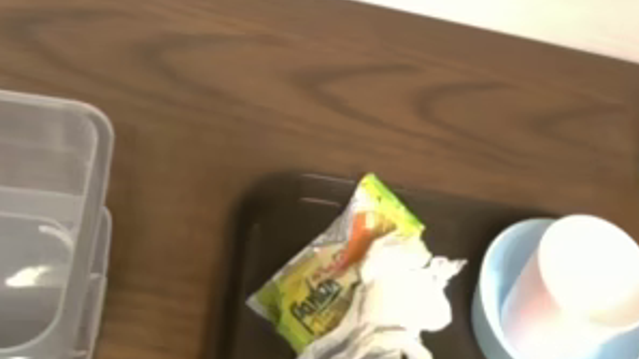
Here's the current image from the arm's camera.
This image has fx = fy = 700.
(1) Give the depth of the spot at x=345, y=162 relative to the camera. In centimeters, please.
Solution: 50.3 cm
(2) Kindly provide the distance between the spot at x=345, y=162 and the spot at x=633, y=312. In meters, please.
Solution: 0.224 m
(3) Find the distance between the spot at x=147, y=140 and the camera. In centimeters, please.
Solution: 48.2 cm
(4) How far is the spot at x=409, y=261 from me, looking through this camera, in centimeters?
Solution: 42.9 cm
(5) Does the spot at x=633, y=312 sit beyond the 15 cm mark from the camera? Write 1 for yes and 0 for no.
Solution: 1
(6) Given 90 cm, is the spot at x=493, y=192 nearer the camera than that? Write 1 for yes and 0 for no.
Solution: 1
